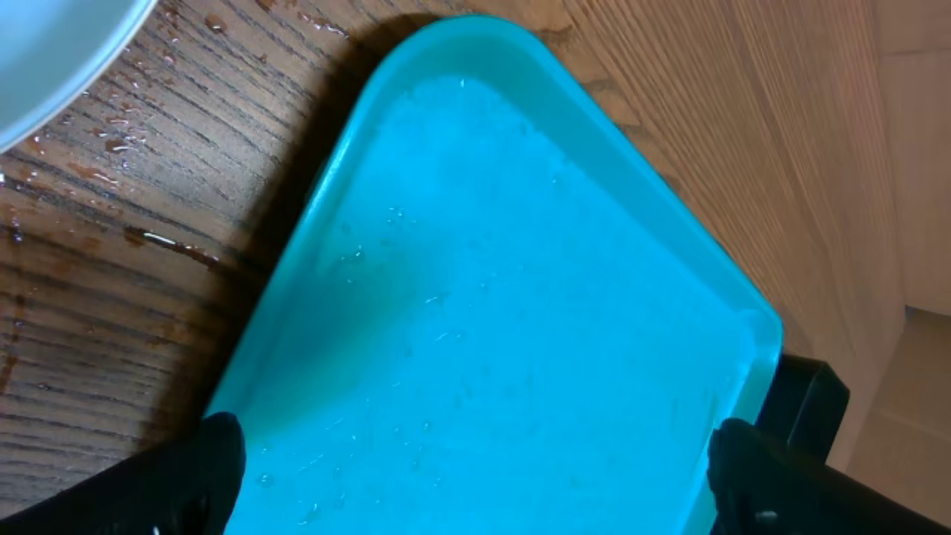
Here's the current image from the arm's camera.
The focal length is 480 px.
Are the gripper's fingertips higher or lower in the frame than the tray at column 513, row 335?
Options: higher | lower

lower

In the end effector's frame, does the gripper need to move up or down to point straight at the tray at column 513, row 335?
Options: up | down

down

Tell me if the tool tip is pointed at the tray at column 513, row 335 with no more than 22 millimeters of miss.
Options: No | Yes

No

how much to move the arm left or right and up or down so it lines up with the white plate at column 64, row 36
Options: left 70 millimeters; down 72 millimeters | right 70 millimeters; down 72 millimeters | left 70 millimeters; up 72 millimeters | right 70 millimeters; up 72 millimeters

left 70 millimeters; up 72 millimeters

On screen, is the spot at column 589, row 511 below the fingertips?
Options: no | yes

yes

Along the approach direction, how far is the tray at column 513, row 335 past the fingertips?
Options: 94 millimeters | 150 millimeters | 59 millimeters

94 millimeters

